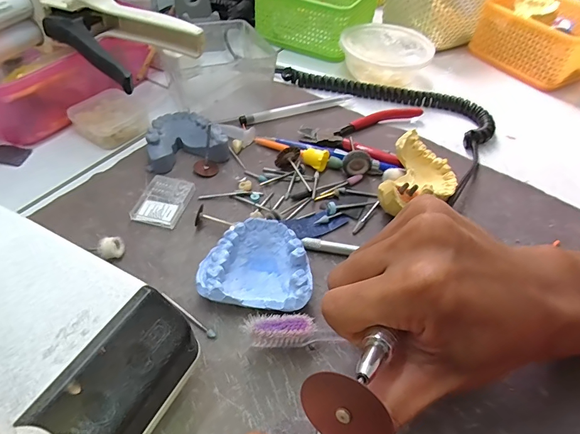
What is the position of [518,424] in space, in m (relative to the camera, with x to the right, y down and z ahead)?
(0.125, 0.114, 0.211)

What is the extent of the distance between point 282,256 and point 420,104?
0.272m

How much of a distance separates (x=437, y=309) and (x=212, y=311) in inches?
5.72

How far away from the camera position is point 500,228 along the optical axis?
12.19 inches

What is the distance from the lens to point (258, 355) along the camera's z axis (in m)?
0.226

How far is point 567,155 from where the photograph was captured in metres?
0.485

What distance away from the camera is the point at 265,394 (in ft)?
0.695

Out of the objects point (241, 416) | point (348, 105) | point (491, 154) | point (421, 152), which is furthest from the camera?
point (348, 105)

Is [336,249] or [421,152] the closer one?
[336,249]

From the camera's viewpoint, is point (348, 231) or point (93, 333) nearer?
point (93, 333)

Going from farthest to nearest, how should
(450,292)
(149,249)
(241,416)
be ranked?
(149,249)
(241,416)
(450,292)

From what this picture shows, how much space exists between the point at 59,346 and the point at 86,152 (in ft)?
0.765

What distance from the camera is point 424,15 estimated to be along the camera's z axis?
47.9 cm

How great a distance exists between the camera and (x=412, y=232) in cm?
16.2

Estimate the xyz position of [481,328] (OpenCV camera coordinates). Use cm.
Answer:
(7.5, 4.4, 15.1)

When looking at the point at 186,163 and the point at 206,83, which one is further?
the point at 206,83

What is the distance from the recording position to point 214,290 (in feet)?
0.751

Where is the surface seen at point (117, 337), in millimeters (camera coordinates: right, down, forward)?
(-72, 50, 160)

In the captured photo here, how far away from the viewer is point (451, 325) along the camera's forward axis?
0.148 m

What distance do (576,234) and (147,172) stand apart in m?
0.354

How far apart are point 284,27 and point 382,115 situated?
18.5 centimetres

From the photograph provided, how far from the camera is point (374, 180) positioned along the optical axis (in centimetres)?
33.5

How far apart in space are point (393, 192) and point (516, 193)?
0.133 m
